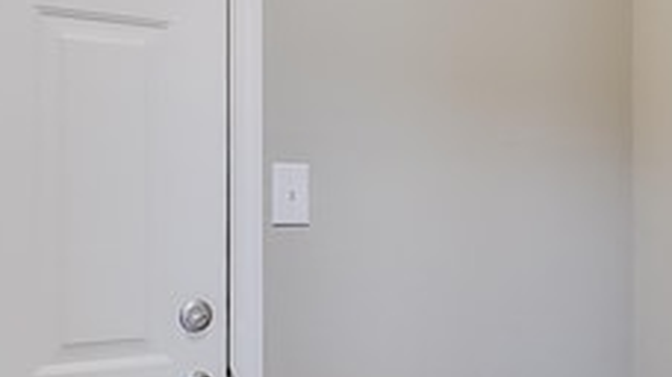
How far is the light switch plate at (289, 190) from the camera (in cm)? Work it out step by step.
Edge pixels: (289, 161), (289, 227)
Actual size ≈ 13.8 cm
Apparent size = 227 - 161 = 66 px
Focal length ≈ 810 px
Depth = focal length × actual size / apparent size = 810 × 13.8 / 66 = 169.4 cm
